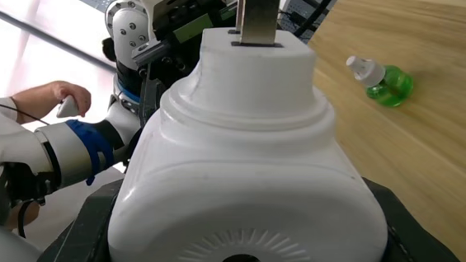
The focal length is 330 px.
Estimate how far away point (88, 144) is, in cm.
32.5
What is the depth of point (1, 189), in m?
0.275
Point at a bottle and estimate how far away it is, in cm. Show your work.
Position in the image: (389, 86)
Edges: (368, 97), (384, 66)
Size in pixels = sqrt((384 - 368)^2 + (97 - 66)^2) = 35 px
True size ≈ 3.9 cm
Depth = focal length * true size / size in pixels = 330 * 3.9 / 35 = 36.8 cm
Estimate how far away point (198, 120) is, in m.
0.062
